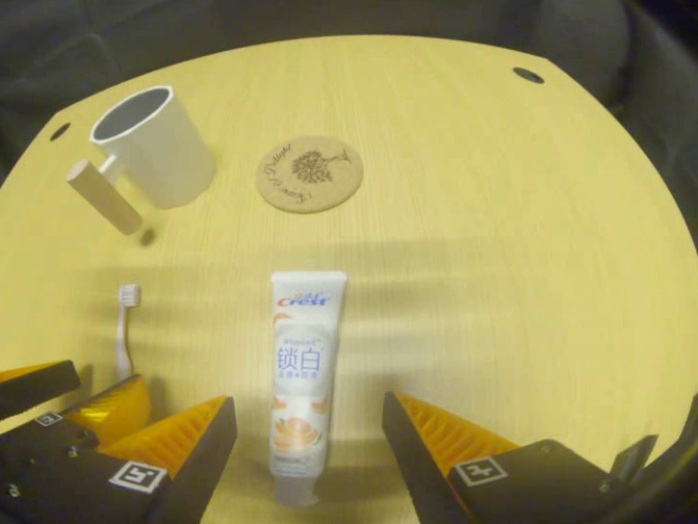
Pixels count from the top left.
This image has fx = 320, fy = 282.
Operator: Estimate the distance from the camera to the toothpaste tube at [302, 375]. Round it. Tell me briefly.
Robot: Approximately 0.17 m.
Operator: From where this photo was taken, how far away is point [470, 379]? Round it. Tell me briefly.
Robot: I'd say 0.19 m.
Operator: What's the distance to point [149, 444] from the camera position? Round it. Tell me briefly.
Robot: Roughly 0.08 m.
Operator: Please report the distance between the lens and point [493, 491]. Round it. Tell me briefly.
Robot: About 0.06 m.
Operator: So how far away from us is point [389, 243] in this picture? Round it. Tell me briefly.
Robot: 0.24 m or so.
Operator: I want to know how far point [260, 504] is from the camera. Round it. Tell me briefly.
Robot: Looks like 0.15 m.
Operator: What distance is point [541, 341] from the camera at? Round it. Tell me briefly.
Robot: It's roughly 0.20 m from the lens.
